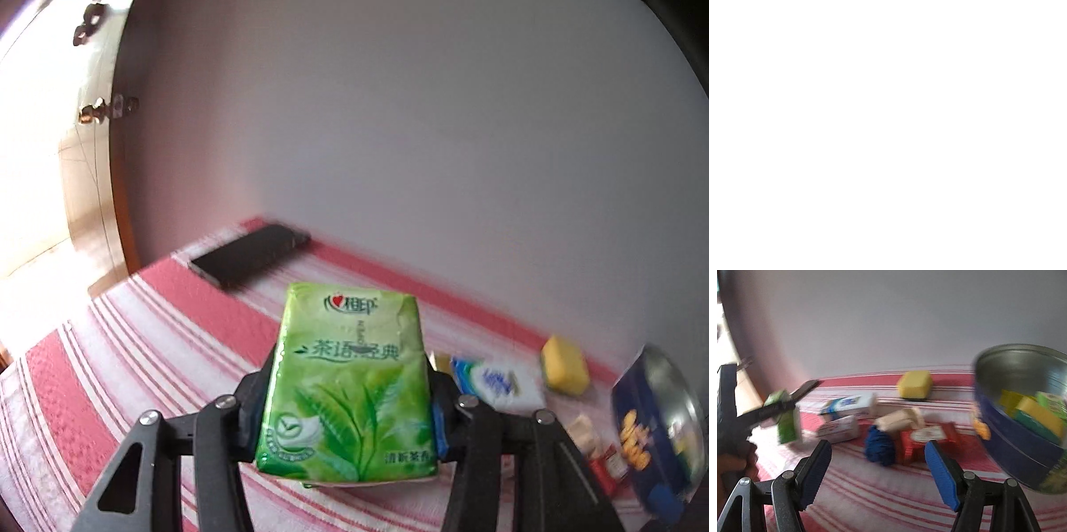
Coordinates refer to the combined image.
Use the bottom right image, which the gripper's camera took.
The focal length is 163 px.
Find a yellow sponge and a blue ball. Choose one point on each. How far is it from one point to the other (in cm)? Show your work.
Yellow sponge: pixel (915, 384), depth ≈ 30.1 cm
Blue ball: pixel (880, 447), depth ≈ 19.5 cm
Difference across the image ≈ 11.3 cm
Depth difference = 30.1 − 19.5 = 10.6 cm
Total distance = √(difference across the image² + depth difference²) = √(11.3² + 10.6²) = 15.5 cm
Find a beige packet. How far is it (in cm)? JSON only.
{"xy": [900, 419], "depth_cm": 22.9}
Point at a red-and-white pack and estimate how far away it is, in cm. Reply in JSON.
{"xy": [839, 429], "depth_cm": 24.8}
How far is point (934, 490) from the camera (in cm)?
14.7
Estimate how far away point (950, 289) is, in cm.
26.5
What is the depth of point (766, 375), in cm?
76.7
